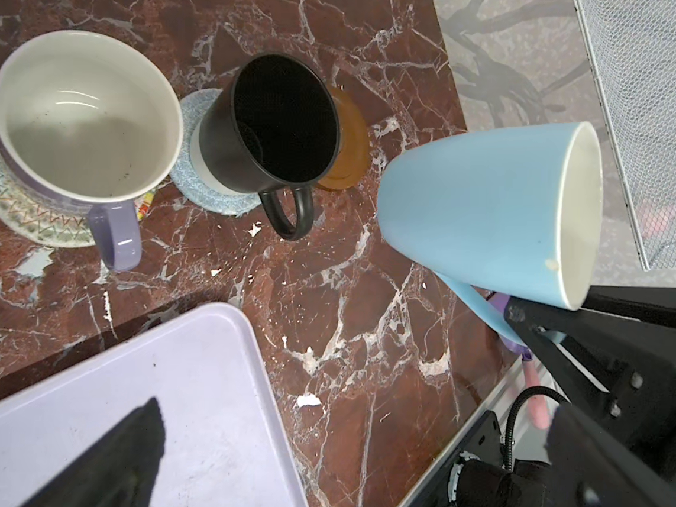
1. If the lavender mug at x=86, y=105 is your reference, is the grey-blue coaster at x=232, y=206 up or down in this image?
Down
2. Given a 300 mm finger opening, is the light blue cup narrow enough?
Yes
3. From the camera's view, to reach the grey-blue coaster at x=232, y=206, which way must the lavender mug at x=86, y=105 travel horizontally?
Right
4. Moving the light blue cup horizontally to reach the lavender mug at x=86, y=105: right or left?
Left
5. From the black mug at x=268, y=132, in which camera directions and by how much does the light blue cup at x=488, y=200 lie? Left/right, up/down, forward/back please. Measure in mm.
Right: 138 mm; down: 57 mm; back: 168 mm
